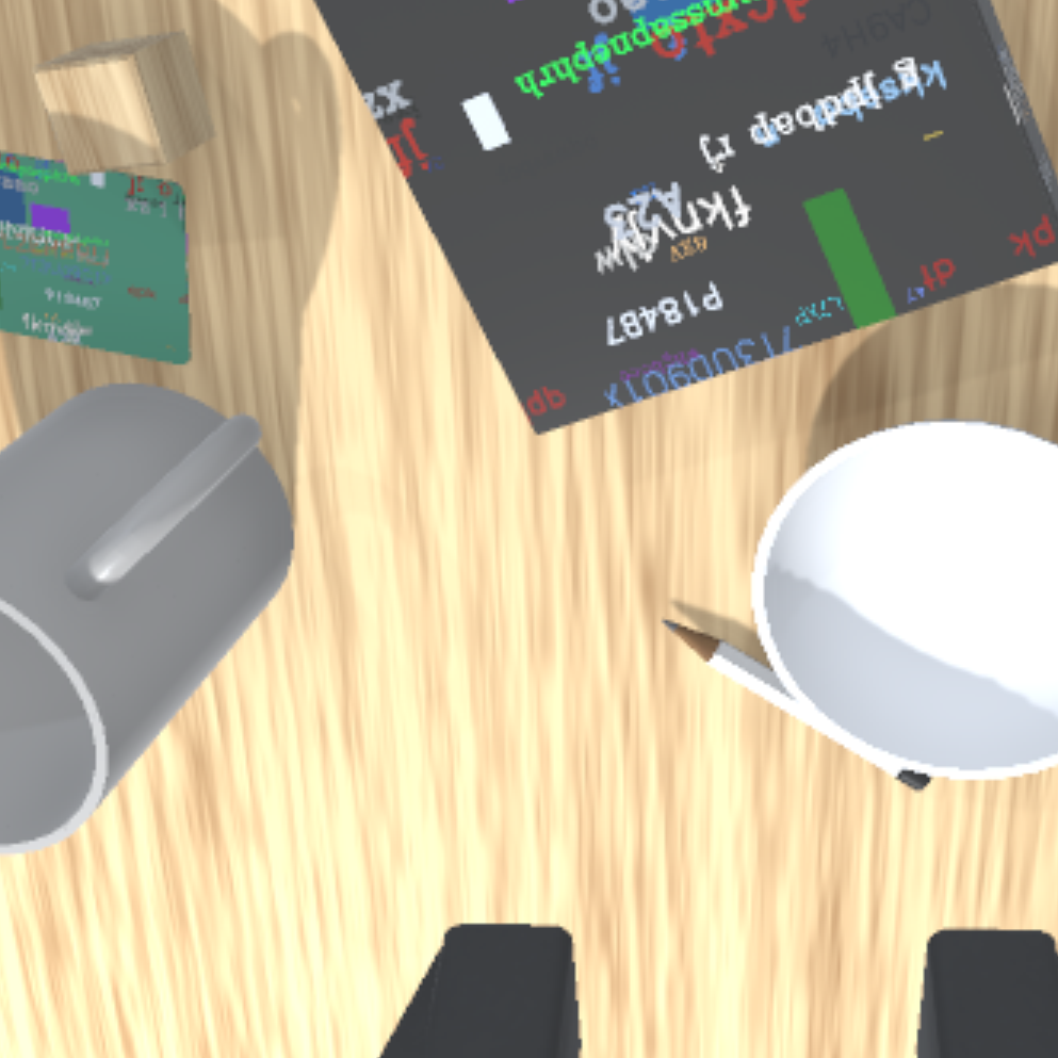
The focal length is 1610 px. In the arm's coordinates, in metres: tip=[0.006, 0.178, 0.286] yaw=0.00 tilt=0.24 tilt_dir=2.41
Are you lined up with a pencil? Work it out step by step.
Pencil: pixel (771, 692)
Going straight down, the gripper lands at: (975, 61)
Offset right in the image ≈ -0.045 m
Offset up in the image ≈ -0.186 m
Image right, in the arm's axes = (cos(yaw), sin(yaw)) = (cos(0.00), sin(0.00)) = (1.000, 0.000)
Image up, in the arm's axes = (-sin(yaw), cos(yaw)) = (0.000, 1.000)
Move = offset right * image right + offset up * image up = -0.045 * (1.000, 0.000) + (-0.186) * (0.000, 1.000) = (-0.045, -0.186) m
New position = tip + move = (0.006, 0.178) + (-0.045, -0.186) = (-0.039, -0.008) m
Distance to move = sqrt((-0.045)^2 + (-0.186)^2) = 0.191 m
Lined up (within 0.02 m)? 0.191 >= 0.02, so no
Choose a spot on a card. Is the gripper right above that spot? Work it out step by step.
Card: pixel (43, 247)
Going straight down, the gripper lands at: (975, 61)
Offset right in the image ≈ -0.252 m
Offset up in the image ≈ -0.072 m
Image right, in the arm's axes = (cos(yaw), sin(yaw)) = (cos(0.00), sin(0.00)) = (1.000, 0.000)
Image up, in the arm's axes = (-sin(yaw), cos(yaw)) = (0.000, 1.000)
Move = offset right * image right + offset up * image up = -0.252 * (1.000, 0.000) + (-0.072) * (0.000, 1.000) = (-0.252, -0.072) m
New position = tip + move = (0.006, 0.178) + (-0.252, -0.072) = (-0.246, 0.106) m
Distance to move = sqrt((-0.252)^2 + (-0.072)^2) = 0.262 m
Lined up (within 0.02 m)? 0.262 >= 0.02, so no
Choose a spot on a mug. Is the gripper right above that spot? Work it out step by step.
Mug: pixel (20, 541)
Going straight down, the gripper lands at: (975, 61)
Offset right in the image ≈ -0.215 m
Offset up in the image ≈ -0.115 m
Image right, in the arm's axes = (cos(yaw), sin(yaw)) = (cos(0.00), sin(0.00)) = (1.000, 0.000)
Image up, in the arm's axes = (-sin(yaw), cos(yaw)) = (0.000, 1.000)
Move = offset right * image right + offset up * image up = -0.215 * (1.000, 0.000) + (-0.115) * (0.000, 1.000) = (-0.215, -0.115) m
New position = tip + move = (0.006, 0.178) + (-0.215, -0.115) = (-0.209, 0.063) m
Distance to move = sqrt((-0.215)^2 + (-0.115)^2) = 0.244 m
Lined up (within 0.02 m)? 0.244 >= 0.02, so no
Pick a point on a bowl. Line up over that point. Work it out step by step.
Bowl: pixel (963, 599)
Going straight down, the gripper lands at: (975, 61)
Offset right in the image ≈ 0.005 m
Offset up in the image ≈ -0.151 m
Image right, in the arm's axes = (cos(yaw), sin(yaw)) = (cos(0.00), sin(0.00)) = (1.000, 0.000)
Image up, in the arm's axes = (-sin(yaw), cos(yaw)) = (0.000, 1.000)
Move = offset right * image right + offset up * image up = 0.005 * (1.000, 0.000) + (-0.151) * (0.000, 1.000) = (0.005, -0.151) m
New position = tip + move = (0.006, 0.178) + (0.005, -0.151) = (0.011, 0.027) m
Distance to move = sqrt(0.005^2 + (-0.151)^2) = 0.151 m
Lined up before moving (within 0.02 m)? 0.151 >= 0.02, so no
